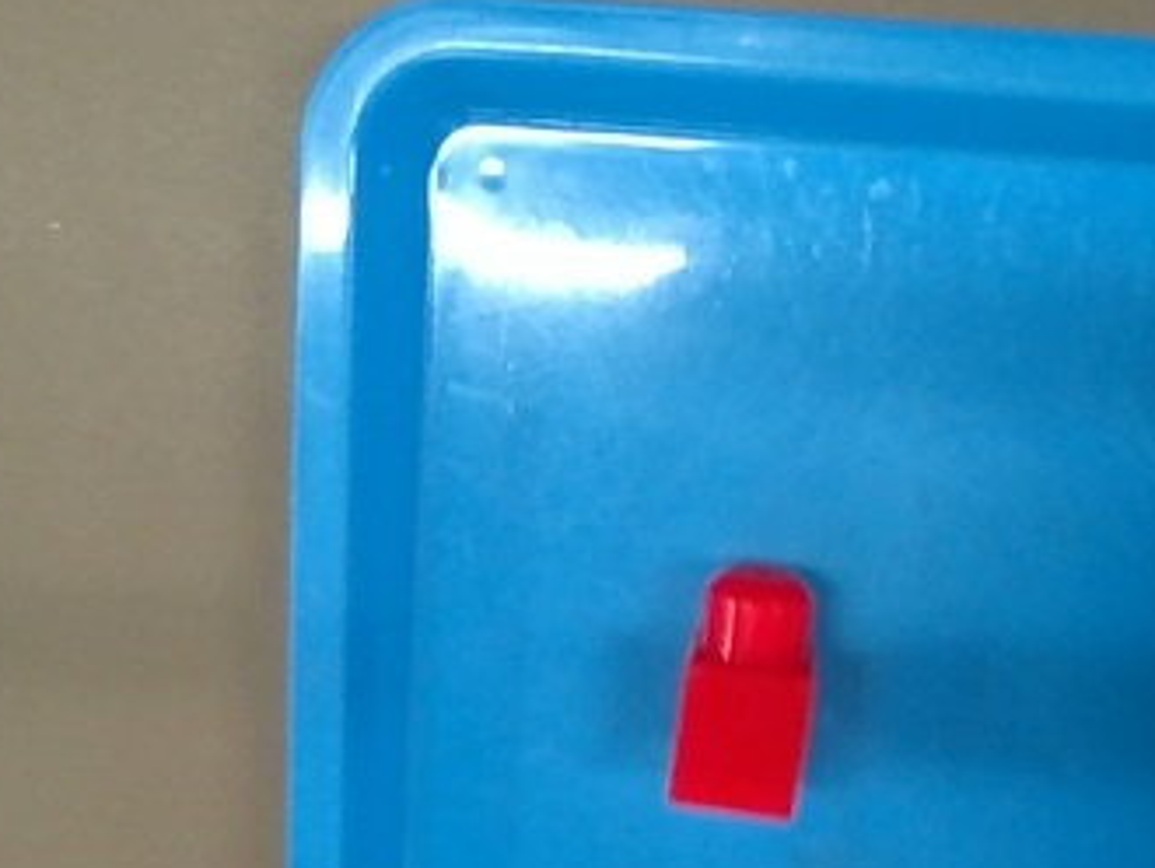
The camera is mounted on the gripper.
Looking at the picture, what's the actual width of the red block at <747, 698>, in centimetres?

3.1 cm.

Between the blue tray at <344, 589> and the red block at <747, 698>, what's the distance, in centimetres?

10.1 cm.

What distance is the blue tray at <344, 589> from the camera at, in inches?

13.0 in.

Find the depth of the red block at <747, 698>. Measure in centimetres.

32.3 cm.

